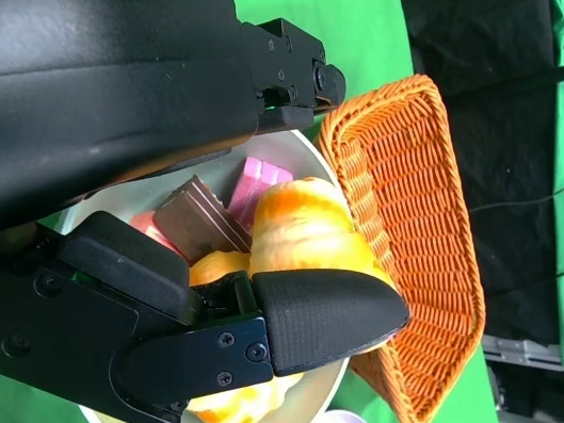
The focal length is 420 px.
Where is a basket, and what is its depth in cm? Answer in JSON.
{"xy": [385, 144], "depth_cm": 43.2}
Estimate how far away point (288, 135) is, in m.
0.250
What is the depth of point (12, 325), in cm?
6.8
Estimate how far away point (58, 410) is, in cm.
24.6
